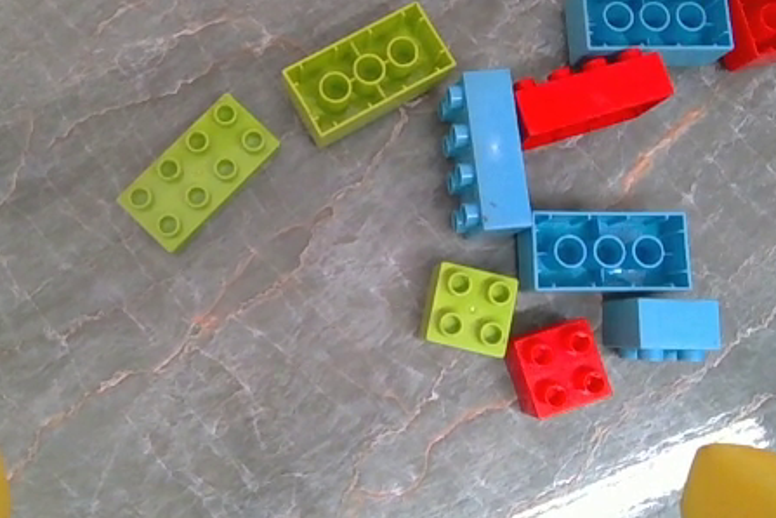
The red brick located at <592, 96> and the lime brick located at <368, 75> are 9 cm apart.
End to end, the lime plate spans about 6 cm.
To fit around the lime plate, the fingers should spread 3 cm.
